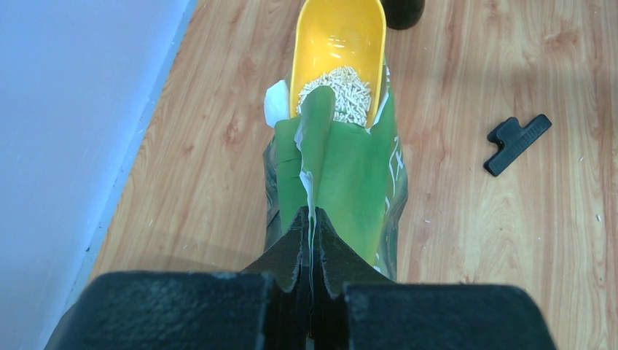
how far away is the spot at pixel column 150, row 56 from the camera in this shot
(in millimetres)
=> 541 millimetres
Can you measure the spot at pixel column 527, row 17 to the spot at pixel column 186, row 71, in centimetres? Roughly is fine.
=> 53 centimetres
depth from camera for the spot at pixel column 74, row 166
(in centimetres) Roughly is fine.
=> 44 centimetres
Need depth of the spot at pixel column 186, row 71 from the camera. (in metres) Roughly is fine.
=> 0.53 metres
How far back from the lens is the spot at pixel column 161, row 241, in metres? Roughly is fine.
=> 0.45 metres
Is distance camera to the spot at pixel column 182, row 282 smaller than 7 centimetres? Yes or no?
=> Yes
